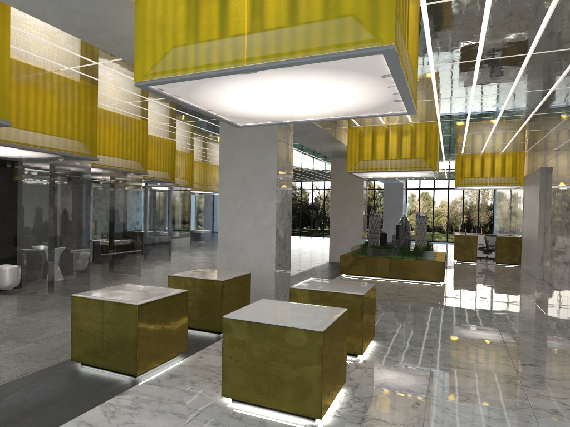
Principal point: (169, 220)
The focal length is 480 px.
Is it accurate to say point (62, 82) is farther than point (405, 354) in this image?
Yes

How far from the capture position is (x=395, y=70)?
527cm

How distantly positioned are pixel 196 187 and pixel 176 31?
85.6ft

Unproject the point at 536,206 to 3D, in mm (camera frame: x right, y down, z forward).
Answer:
(15532, -601, 20116)

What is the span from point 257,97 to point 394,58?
84.5 inches

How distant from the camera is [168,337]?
7665 mm

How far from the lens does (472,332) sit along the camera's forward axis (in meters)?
10.3

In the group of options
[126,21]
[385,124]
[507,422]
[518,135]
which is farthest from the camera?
[518,135]

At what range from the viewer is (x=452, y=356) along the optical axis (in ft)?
28.0

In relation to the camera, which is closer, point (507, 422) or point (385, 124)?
point (507, 422)

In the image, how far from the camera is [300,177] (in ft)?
147

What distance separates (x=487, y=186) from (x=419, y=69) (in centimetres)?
1835

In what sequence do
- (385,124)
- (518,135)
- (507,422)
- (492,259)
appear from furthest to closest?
1. (492,259)
2. (518,135)
3. (385,124)
4. (507,422)

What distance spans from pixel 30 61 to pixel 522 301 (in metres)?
15.4

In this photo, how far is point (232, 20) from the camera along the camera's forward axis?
17.8 feet

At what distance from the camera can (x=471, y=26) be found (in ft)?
27.7

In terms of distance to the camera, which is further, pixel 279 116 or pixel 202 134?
pixel 202 134

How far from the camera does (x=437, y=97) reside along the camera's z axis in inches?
532

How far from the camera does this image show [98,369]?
24.3ft

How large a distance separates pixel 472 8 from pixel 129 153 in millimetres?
11370

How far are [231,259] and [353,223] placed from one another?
544 inches

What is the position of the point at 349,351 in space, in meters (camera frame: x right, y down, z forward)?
(3.11, 2.27, 8.25)

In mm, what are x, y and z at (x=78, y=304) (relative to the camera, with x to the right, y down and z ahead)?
(-1440, 1316, 7464)
